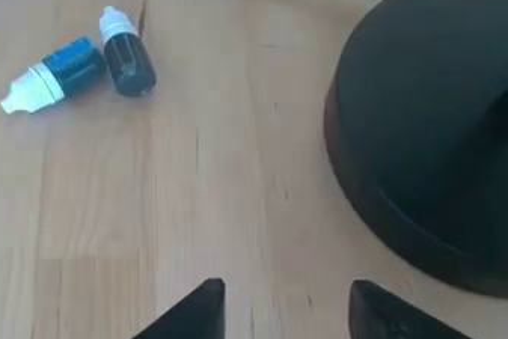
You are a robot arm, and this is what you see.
Someone behind the camera is looking at the white cap at x=35, y=94. Which way should they turn their head to see the small dark food coloring bottle at x=125, y=53, left or right? right
If a robot misplaced the small dark food coloring bottle at x=125, y=53 onto the white cap at x=35, y=94's location, which direction in the image fixes it, left or right? right
